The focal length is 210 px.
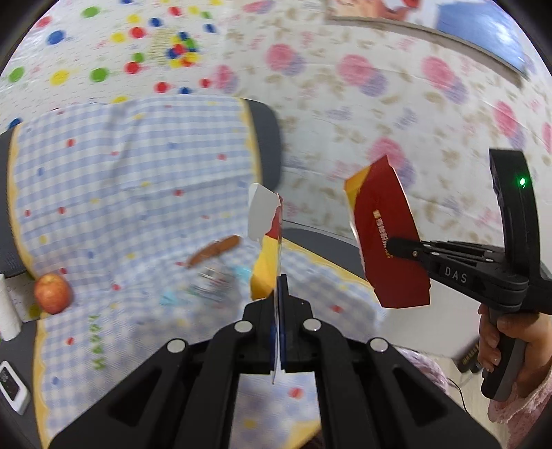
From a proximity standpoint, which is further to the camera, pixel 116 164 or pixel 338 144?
pixel 338 144

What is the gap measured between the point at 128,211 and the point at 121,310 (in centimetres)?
18.0

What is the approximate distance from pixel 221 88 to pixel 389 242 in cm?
80.2

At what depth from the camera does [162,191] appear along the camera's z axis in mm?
369

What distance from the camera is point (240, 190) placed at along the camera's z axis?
1.643 ft

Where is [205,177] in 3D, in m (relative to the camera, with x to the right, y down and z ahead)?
(-0.151, -0.120, 0.427)

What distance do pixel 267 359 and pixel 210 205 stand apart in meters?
0.433

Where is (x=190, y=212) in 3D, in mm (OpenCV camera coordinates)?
(-183, -44, 430)

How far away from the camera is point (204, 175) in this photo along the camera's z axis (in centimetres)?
42.7

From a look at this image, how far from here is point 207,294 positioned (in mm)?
311

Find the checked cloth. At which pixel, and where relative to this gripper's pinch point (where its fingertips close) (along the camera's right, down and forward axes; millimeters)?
[120,193], offset (-279, -106, 174)

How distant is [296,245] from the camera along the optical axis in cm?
48.1

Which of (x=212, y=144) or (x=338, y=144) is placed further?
(x=338, y=144)

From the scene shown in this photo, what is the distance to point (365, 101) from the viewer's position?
478 millimetres

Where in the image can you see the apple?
(52, 293)

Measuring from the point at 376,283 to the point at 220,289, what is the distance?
0.234 m

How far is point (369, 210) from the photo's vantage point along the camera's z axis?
0.672 ft

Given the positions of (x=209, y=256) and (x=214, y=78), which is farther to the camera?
(x=214, y=78)

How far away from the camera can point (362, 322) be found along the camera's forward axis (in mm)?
283
